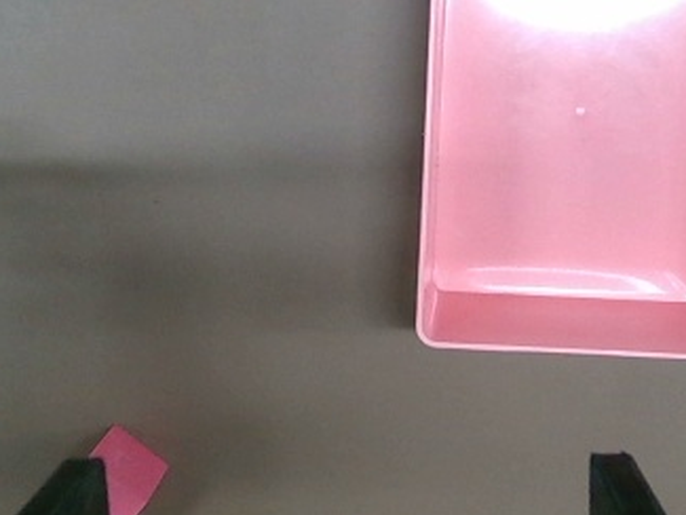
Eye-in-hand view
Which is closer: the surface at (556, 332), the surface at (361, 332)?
The surface at (556, 332).

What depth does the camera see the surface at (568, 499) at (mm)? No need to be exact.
Approximately 712 mm.

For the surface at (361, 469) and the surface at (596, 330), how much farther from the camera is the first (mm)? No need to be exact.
Approximately 123 mm.

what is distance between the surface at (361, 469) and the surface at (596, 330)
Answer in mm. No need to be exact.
Approximately 246 mm.

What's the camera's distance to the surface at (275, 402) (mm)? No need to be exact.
Approximately 720 mm.

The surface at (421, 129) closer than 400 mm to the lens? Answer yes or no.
No.

